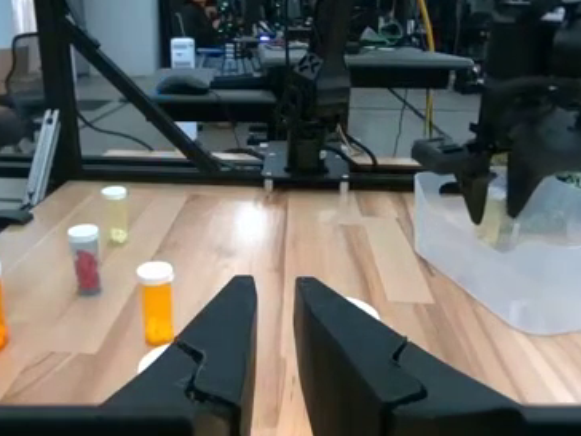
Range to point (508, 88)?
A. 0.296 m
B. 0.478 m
B.
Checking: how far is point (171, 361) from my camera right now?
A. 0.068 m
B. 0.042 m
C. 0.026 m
A.
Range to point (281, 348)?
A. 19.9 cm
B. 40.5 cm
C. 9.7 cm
B.
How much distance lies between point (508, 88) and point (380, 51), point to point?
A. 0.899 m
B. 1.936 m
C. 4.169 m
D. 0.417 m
A.
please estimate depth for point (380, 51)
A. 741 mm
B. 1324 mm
B.
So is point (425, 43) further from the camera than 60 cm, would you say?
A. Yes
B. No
A.
